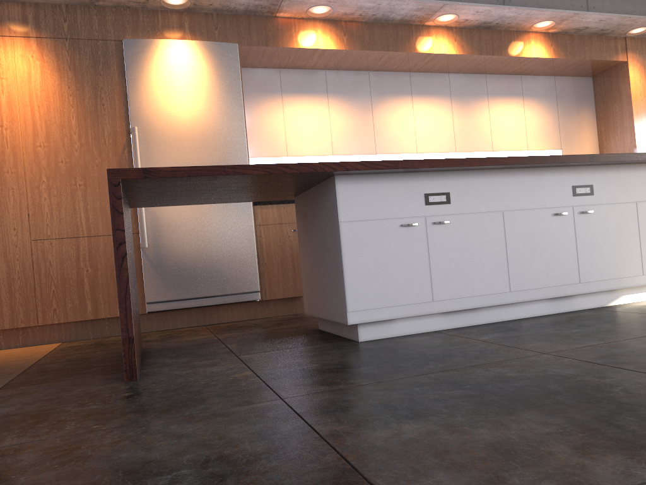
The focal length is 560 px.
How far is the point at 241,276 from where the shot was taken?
4.85 m

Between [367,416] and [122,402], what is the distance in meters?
1.02

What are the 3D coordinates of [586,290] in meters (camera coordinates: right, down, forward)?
(1.51, 0.22, 3.51)

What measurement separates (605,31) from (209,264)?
5010 millimetres

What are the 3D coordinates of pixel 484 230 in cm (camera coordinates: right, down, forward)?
(81, -14, 328)

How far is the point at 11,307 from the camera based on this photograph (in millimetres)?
4315

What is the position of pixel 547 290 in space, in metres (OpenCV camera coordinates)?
(1.23, 0.22, 3.42)

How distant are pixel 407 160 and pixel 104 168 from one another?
2799 millimetres

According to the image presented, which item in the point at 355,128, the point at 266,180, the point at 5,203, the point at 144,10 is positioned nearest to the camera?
the point at 266,180

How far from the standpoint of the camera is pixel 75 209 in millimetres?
4489

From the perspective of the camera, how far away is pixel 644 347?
2226mm

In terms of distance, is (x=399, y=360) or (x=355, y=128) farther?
(x=355, y=128)

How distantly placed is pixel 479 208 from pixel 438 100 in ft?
10.8

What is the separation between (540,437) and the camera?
1.32 metres

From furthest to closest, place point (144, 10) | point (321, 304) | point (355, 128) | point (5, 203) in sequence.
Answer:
point (355, 128) > point (144, 10) > point (5, 203) > point (321, 304)

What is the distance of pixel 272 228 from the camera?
197 inches

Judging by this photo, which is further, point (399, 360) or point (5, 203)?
point (5, 203)

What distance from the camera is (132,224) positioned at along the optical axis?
15.2 ft

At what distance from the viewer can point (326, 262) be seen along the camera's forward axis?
3260mm

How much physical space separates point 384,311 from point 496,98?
4315 mm

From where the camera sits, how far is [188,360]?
2.94 m

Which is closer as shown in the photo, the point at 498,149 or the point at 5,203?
the point at 5,203

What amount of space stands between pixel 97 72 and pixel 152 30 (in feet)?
1.93
